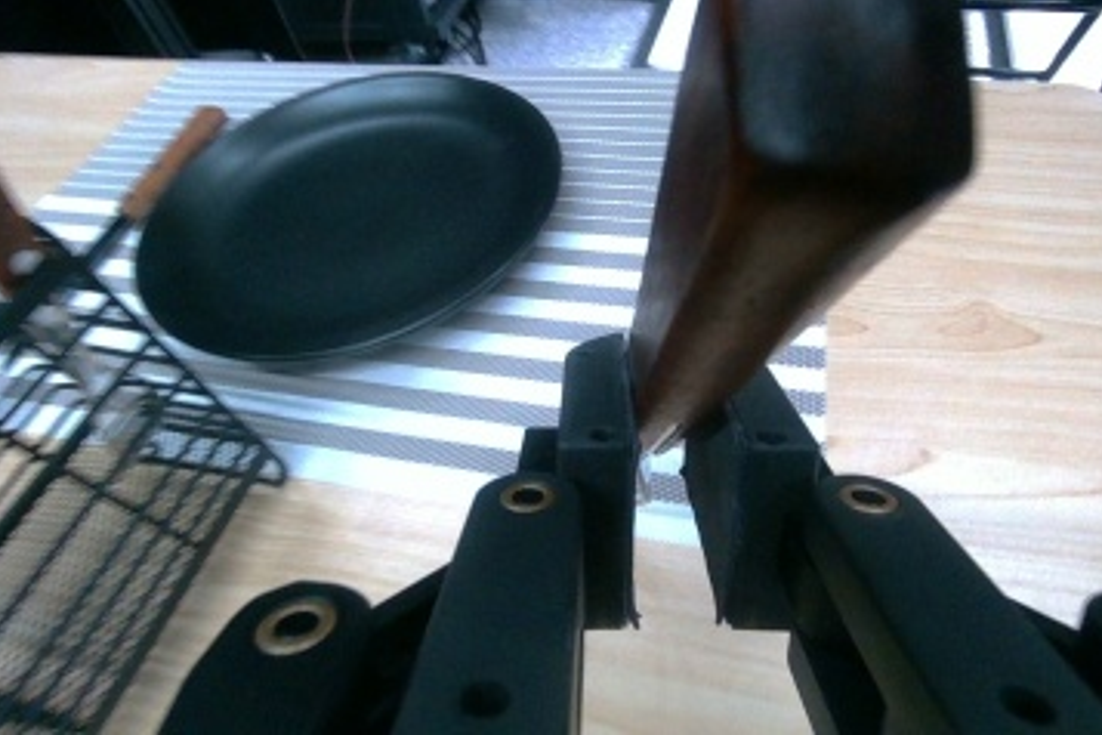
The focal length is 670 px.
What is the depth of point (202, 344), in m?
0.280
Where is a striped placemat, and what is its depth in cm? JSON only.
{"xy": [409, 415], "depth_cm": 28.1}
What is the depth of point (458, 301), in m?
0.279
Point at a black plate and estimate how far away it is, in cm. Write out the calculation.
Position in the image: (353, 214)
Opposite edges: (143, 295), (553, 137)
Apparent span = √((553 − 143)² + (295 − 137)²) = 439 px
Real span ≈ 20.7 cm
Distance = focal length × real span ÷ apparent span = 670 × 20.7 ÷ 439 = 31.6 cm
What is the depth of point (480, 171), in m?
0.356
